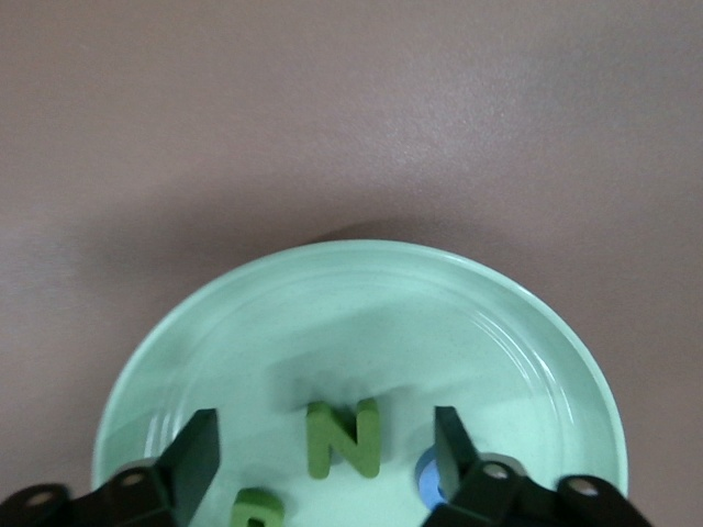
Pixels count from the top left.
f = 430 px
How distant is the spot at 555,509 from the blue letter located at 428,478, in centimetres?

8.5

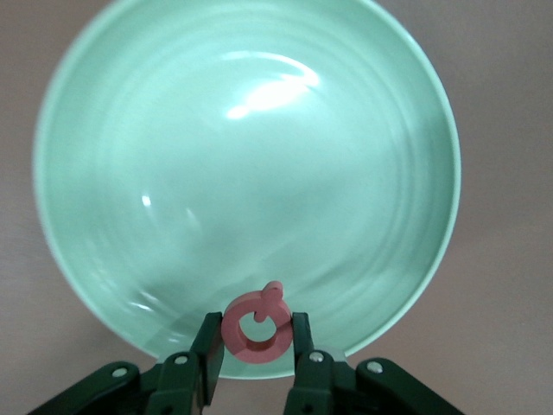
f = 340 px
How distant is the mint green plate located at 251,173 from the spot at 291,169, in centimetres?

2.1

